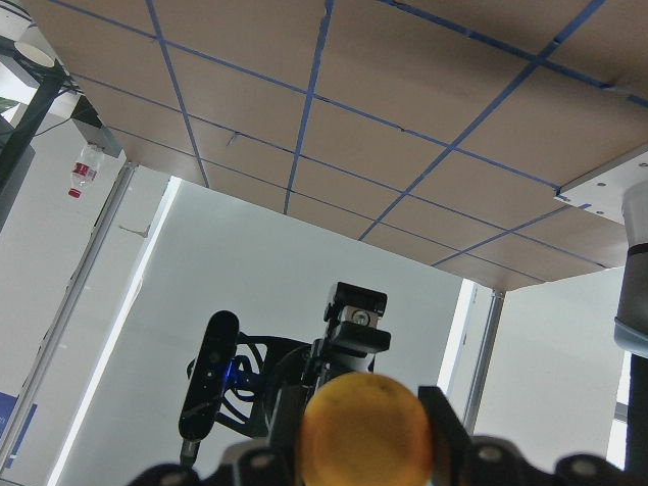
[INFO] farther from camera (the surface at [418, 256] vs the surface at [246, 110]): The surface at [418, 256].
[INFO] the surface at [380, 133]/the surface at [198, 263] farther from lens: The surface at [198, 263].
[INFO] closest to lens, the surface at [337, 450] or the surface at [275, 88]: The surface at [337, 450].
